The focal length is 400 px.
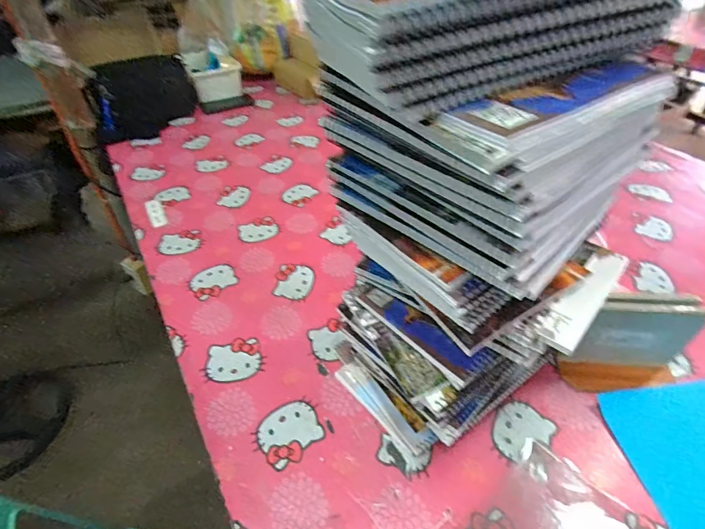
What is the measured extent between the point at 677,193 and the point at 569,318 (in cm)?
73.8

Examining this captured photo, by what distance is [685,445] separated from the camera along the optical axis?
49.5 centimetres

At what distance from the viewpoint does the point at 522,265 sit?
0.896ft

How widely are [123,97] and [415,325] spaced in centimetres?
112.7

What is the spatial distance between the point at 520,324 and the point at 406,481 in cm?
24.6

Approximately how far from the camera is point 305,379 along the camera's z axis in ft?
1.86

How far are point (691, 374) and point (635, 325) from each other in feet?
0.43

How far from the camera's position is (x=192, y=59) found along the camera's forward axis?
1.26 metres

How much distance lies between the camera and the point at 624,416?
1.687 ft

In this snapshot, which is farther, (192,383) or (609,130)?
(192,383)

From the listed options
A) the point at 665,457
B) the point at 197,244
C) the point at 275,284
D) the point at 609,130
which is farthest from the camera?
the point at 197,244

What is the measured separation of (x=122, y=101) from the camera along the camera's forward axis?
112.2 cm

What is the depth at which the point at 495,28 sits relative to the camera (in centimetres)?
23.5

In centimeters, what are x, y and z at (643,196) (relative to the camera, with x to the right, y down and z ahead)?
(61.6, -14.4, 85.4)

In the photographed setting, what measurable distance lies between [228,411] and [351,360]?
0.583ft

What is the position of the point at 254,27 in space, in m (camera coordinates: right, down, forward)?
(-0.324, -0.784, 1.334)

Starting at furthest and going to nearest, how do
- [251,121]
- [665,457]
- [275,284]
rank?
[251,121] → [275,284] → [665,457]

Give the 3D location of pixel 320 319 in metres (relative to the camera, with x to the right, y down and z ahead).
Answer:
(-0.051, 0.088, 0.641)

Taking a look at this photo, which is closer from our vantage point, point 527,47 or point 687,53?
point 527,47

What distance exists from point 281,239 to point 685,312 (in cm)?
64.2

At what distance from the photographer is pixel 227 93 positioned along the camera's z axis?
1.25 meters

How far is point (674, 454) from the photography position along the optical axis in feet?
1.61

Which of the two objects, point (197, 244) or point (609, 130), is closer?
point (609, 130)
